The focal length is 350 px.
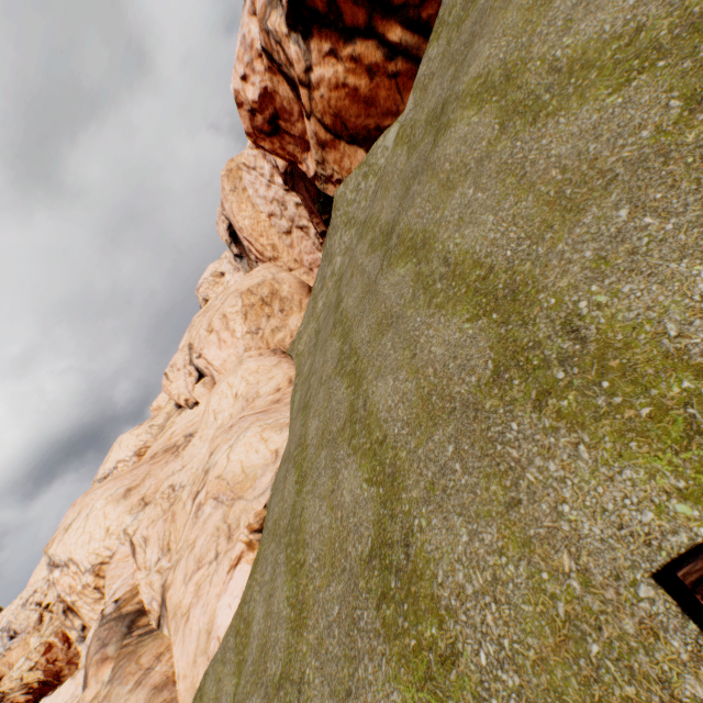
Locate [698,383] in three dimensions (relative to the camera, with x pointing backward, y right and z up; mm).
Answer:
(-2508, 2473, -231)

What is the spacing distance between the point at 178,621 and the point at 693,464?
15.5 metres

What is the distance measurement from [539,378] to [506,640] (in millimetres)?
2265

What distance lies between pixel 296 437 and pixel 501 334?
911 centimetres

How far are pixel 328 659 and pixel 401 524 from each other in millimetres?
2196

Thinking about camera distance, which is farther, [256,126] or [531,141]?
[256,126]

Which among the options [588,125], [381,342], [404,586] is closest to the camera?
[404,586]

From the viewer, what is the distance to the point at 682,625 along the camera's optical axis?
2121 millimetres

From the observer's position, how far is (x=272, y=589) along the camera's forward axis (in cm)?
768

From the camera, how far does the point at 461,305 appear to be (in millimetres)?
5293

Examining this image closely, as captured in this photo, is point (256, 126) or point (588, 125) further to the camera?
point (256, 126)

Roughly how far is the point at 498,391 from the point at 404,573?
2365 mm

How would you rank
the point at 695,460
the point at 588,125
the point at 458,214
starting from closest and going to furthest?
the point at 695,460
the point at 588,125
the point at 458,214

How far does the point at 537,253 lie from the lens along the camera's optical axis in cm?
434

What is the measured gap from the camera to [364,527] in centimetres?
542

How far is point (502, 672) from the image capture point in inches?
108

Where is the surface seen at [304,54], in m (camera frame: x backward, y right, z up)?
(-19.59, -2.60, 16.56)

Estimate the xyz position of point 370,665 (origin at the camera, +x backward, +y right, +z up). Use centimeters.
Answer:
(-391, 21, -349)

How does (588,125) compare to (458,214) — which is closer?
(588,125)

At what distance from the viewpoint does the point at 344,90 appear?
19.9 metres

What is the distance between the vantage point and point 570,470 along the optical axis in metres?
2.93

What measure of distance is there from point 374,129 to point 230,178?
177 feet

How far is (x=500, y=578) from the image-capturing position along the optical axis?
3033 mm
